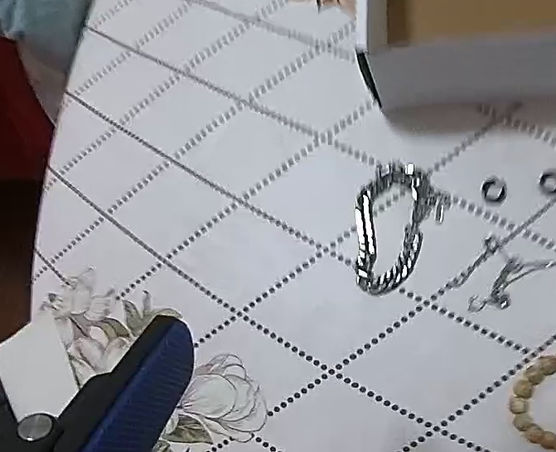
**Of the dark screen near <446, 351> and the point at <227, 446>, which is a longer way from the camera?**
not in this picture

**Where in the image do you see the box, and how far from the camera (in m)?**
<527, 74>, 0.233 m

